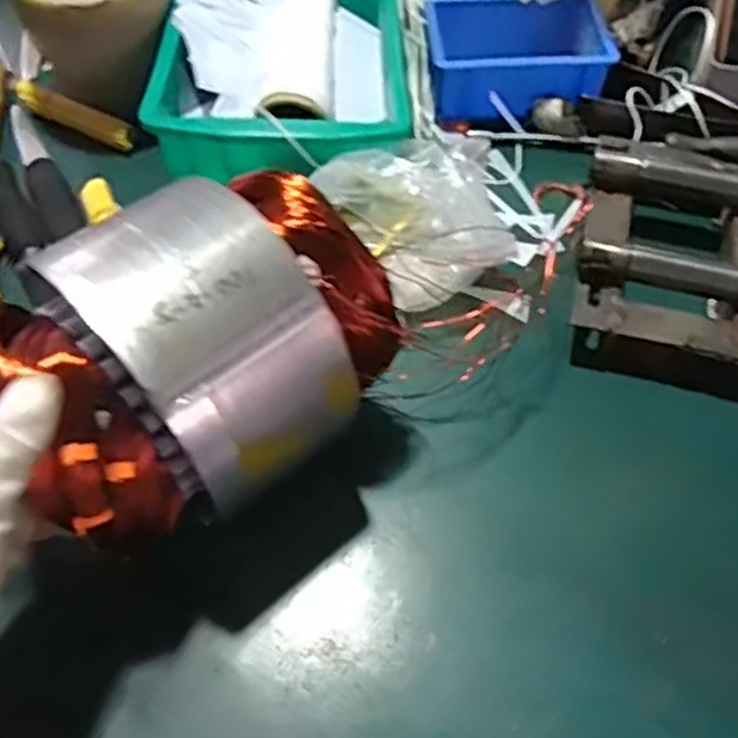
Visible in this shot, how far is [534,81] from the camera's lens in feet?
2.055

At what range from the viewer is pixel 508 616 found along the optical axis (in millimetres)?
401

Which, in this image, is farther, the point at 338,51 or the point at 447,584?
the point at 338,51

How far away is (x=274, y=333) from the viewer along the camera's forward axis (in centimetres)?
34.5

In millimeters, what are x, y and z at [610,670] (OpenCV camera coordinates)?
(128, 160, 384)

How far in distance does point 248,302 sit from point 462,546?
0.188m

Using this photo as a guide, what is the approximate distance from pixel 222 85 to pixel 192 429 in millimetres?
340

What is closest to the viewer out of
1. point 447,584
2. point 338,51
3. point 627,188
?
point 447,584

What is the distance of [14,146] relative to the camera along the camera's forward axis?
2.022ft

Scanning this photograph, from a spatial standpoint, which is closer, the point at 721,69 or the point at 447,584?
the point at 447,584

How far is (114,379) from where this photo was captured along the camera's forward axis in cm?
33.7

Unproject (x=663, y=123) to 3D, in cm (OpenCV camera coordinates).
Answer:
(24.1, -19.8, 63.0)

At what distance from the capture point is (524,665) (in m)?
0.384

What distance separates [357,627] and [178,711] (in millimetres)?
96

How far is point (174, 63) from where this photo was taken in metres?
0.573

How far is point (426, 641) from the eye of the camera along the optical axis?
15.35 inches

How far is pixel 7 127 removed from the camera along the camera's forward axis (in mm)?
628

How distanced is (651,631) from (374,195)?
309 mm

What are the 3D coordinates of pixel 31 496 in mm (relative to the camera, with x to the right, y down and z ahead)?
(-145, 56, 336)

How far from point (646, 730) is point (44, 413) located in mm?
319

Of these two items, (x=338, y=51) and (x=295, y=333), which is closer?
(x=295, y=333)

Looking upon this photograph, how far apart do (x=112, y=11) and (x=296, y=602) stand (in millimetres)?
428

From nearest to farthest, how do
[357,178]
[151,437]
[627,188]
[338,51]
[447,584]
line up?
[151,437]
[447,584]
[357,178]
[627,188]
[338,51]
